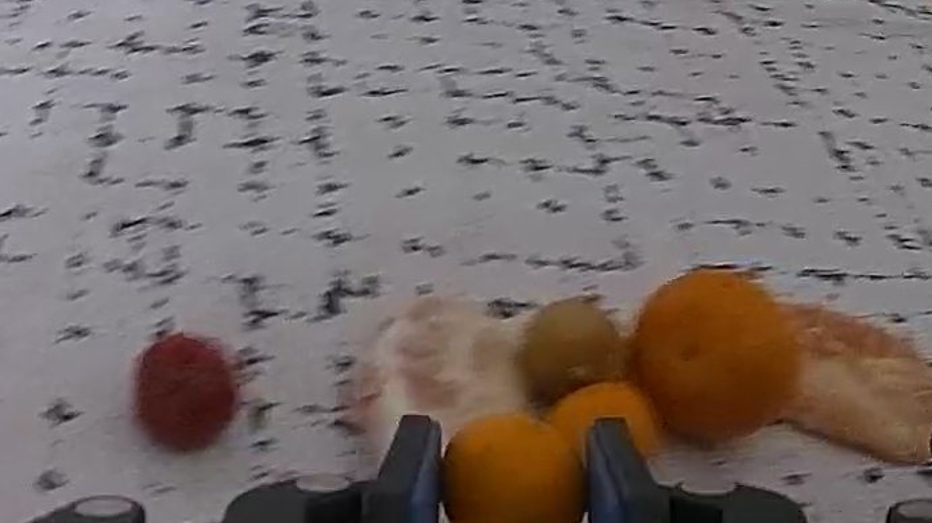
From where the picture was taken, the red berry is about 199 mm away.
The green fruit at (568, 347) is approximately 26 mm in width.
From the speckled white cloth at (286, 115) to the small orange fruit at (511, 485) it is 208 mm.
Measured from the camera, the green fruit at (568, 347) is 232 mm away.
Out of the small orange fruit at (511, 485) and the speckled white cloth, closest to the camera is the small orange fruit.
